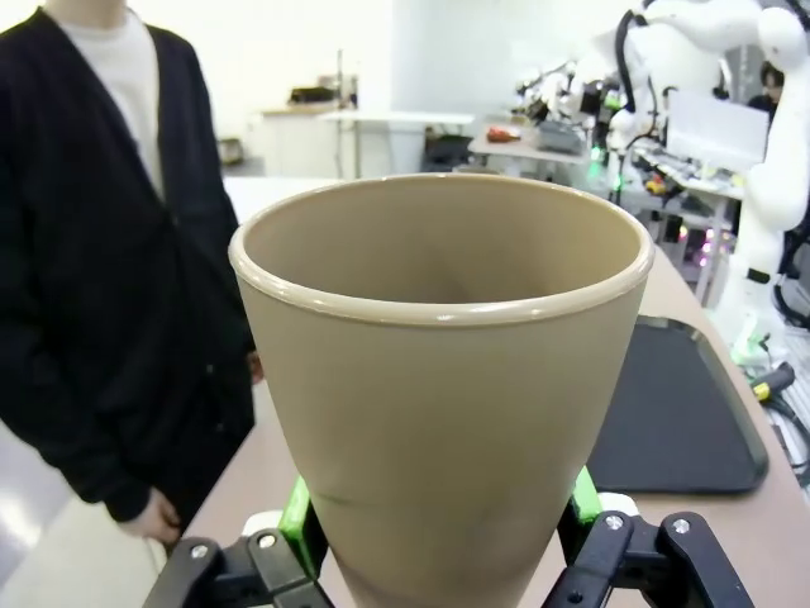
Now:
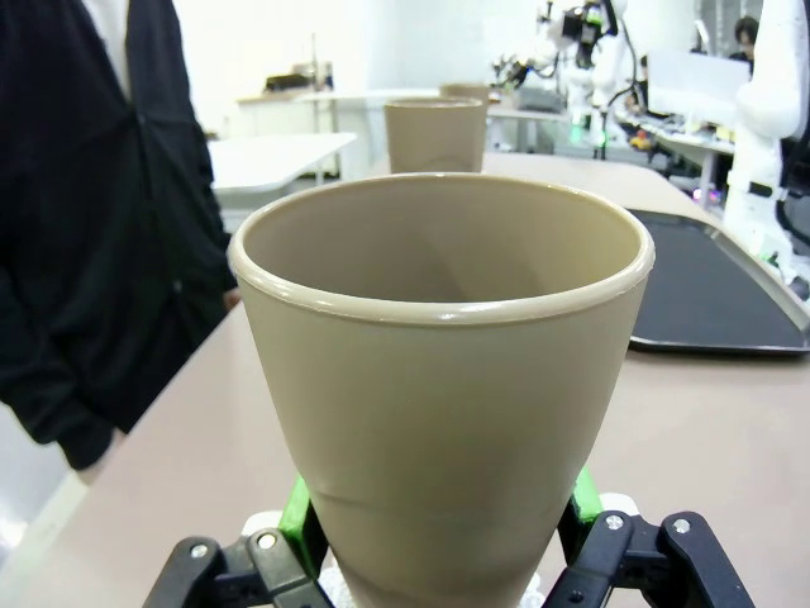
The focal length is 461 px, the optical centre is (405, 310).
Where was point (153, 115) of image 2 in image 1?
[187, 211]
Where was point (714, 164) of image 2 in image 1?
[728, 208]
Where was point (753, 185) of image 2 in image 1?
[752, 271]
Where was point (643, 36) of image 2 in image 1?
[665, 70]
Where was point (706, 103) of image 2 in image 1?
[723, 151]
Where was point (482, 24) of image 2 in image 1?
[508, 48]
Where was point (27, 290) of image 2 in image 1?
[75, 376]
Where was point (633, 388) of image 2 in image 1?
hidden
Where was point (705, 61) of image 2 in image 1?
[726, 108]
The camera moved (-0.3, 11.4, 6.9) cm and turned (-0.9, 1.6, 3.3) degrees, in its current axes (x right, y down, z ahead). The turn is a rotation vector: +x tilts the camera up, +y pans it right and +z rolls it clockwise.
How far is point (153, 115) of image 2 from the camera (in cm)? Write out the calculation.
In image 1: (187, 211)
Lens distortion: too large to triangulate
Estimated depth: about 45.0 cm
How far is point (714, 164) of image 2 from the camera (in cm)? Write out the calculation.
In image 1: (728, 208)
Lens distortion: too large to triangulate
Estimated depth: about 203.9 cm
